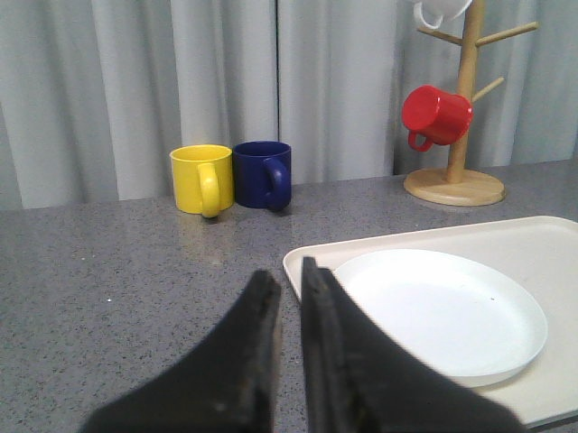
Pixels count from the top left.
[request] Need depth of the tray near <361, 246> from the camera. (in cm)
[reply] roughly 52.0 cm
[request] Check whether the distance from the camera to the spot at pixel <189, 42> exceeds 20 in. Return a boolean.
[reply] true
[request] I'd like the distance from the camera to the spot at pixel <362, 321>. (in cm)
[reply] roughly 8.7 cm
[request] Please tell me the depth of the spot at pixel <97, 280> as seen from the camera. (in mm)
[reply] roughly 474 mm
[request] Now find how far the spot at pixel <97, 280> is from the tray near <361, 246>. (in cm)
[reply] roughly 29.4 cm
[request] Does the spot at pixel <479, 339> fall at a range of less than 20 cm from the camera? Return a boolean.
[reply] false
